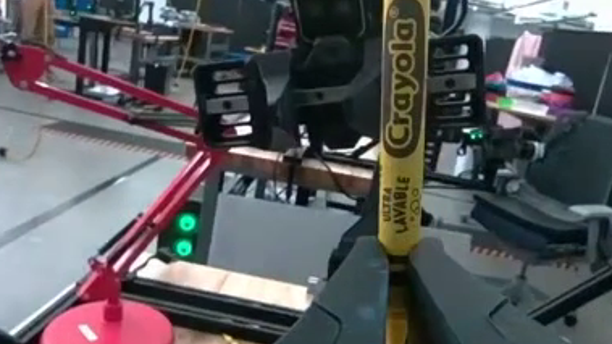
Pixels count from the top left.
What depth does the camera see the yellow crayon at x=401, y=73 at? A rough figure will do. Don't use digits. nine centimetres
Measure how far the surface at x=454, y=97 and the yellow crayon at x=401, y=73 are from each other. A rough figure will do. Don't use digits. twenty-four centimetres
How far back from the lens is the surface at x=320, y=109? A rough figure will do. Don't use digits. thirty-four centimetres
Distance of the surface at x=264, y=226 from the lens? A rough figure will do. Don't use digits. one hundred sixty-seven centimetres
